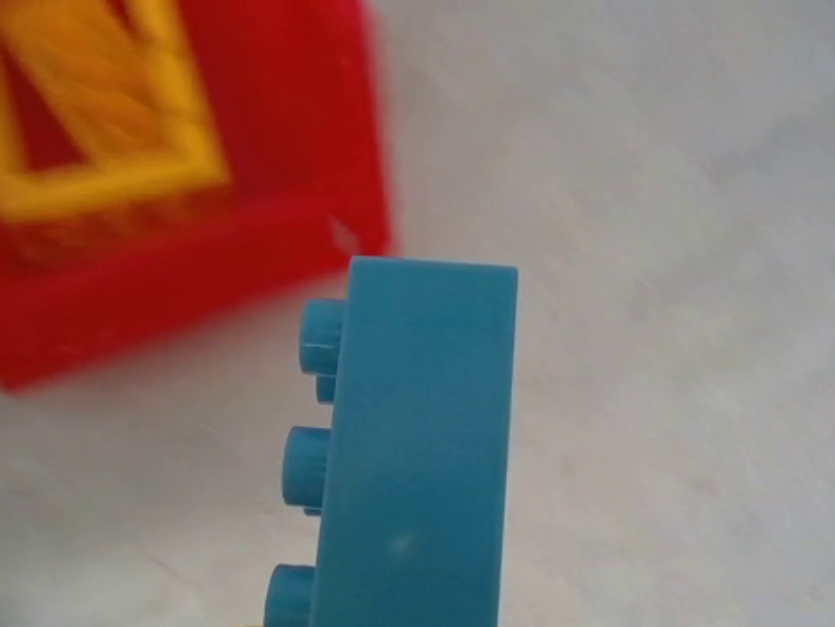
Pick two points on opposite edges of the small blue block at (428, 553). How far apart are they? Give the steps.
Real size ≈ 1.7 cm
Opposite edges: (318, 547), (500, 558)
Apparent size = √((500 − 318)² + (558 − 547)²) = 182 px
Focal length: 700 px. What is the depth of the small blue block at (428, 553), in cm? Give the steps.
Distance from the camera = focal length × real size / apparent size = 700 × 1.7 / 182 = 6.5 cm
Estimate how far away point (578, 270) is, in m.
0.253
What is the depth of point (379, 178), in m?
0.191
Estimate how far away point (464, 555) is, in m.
0.066
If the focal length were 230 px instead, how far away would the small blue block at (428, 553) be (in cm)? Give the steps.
Distance from the camera = focal length × real size / apparent size = 230 × 1.7 / 182 = 2.1 cm
